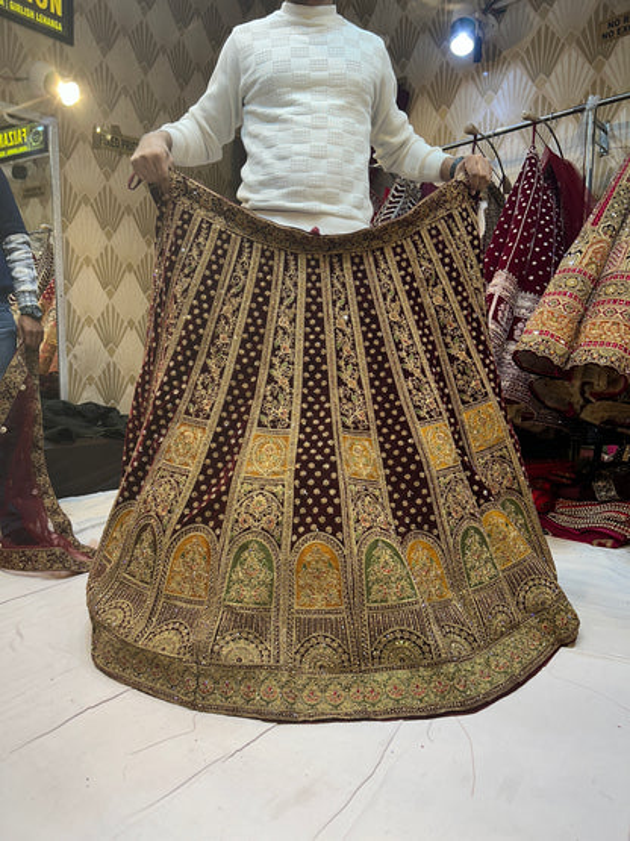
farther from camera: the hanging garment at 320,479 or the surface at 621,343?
the surface at 621,343
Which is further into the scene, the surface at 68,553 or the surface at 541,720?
the surface at 68,553
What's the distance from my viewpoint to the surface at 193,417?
188 cm
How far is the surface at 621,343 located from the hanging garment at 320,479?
119 cm
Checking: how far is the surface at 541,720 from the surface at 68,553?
137 cm
